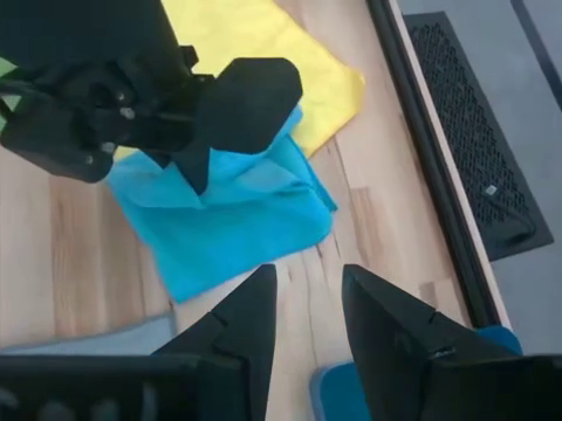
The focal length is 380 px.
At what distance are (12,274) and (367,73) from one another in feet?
1.457

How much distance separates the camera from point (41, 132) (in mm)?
175

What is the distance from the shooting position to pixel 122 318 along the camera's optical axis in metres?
0.343

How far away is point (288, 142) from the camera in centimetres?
41.3

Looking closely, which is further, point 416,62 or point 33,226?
point 416,62

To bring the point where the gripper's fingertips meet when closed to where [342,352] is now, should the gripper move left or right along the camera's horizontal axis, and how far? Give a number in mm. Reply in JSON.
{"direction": "right", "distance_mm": 51}

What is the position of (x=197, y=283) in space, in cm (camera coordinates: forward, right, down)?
(36.1, -8.0, 7.0)

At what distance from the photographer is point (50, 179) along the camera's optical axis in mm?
369

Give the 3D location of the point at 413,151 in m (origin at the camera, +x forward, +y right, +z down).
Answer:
(0.456, 0.158, -0.070)

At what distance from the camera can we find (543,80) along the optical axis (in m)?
1.717

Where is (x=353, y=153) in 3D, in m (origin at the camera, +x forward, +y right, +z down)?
(0.440, 0.083, -0.065)

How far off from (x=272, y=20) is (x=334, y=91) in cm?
12.3

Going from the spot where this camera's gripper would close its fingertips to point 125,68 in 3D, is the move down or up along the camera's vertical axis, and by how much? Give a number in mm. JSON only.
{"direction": "up", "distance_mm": 91}

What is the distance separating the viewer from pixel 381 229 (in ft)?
1.370

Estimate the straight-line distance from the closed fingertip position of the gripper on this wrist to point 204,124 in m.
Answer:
0.123

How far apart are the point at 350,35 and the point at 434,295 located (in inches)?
13.26

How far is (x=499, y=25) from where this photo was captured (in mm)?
1776

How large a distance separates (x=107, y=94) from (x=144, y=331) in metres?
0.230

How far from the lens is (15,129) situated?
0.181 meters

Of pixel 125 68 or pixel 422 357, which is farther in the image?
pixel 125 68

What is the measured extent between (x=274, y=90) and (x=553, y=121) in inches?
74.58

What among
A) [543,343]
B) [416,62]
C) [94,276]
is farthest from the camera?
[543,343]

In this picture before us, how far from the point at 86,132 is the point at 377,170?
33.1 centimetres

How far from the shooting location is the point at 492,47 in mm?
1721

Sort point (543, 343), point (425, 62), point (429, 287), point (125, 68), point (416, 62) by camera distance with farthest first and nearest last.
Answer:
point (543, 343) > point (425, 62) > point (416, 62) > point (429, 287) > point (125, 68)

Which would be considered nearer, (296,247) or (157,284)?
(157,284)

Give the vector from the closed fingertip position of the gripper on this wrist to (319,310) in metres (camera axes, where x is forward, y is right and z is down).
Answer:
(0.269, 0.029, 0.080)
